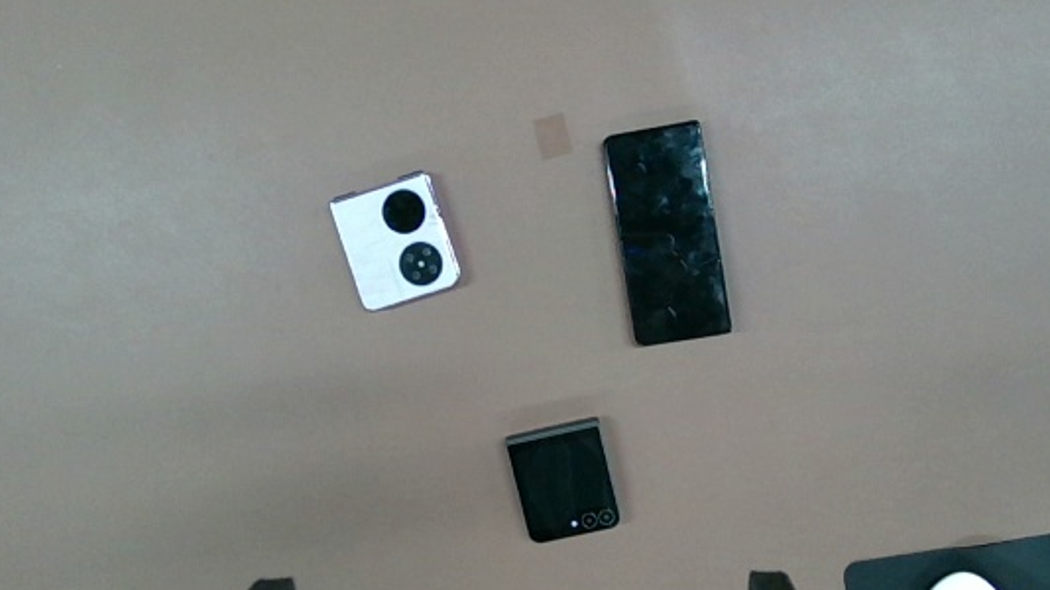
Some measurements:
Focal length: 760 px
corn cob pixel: not visible
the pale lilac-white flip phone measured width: 78 mm
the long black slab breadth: 72 mm
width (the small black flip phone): 71 mm
